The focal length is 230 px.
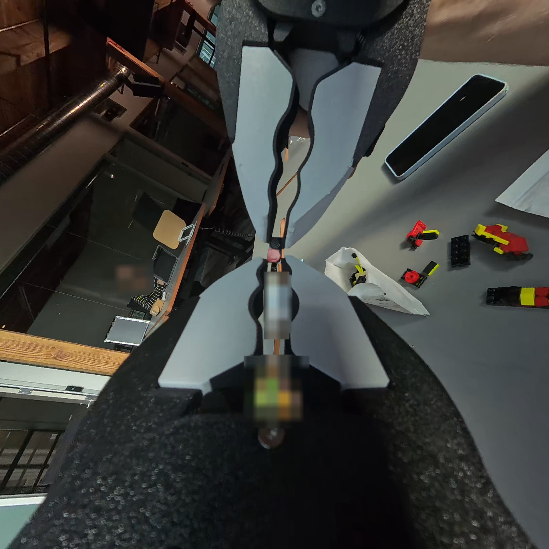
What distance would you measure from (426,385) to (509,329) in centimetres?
22.5

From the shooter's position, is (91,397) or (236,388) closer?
(236,388)

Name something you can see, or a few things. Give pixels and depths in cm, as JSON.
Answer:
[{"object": "red stud", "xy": [273, 254], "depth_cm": 13.5}]

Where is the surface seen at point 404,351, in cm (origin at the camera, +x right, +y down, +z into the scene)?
(4.1, 2.4, 7.2)

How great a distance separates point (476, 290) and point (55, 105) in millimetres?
6481

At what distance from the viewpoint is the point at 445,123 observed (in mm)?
340

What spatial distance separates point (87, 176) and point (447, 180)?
535.5 cm

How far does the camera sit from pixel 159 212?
2.107 m

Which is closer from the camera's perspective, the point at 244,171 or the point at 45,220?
the point at 244,171

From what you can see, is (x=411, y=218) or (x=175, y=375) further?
(x=411, y=218)

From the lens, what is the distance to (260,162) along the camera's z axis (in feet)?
0.397

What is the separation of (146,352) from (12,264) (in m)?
4.418

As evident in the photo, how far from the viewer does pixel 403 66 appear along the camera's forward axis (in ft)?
0.327

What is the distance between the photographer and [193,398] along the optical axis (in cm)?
6.1

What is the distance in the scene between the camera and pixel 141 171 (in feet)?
15.870

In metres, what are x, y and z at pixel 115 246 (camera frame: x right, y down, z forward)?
(-2.641, -0.467, 3.823)

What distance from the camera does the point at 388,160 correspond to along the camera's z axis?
1.340 ft

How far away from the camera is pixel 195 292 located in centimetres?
247.6
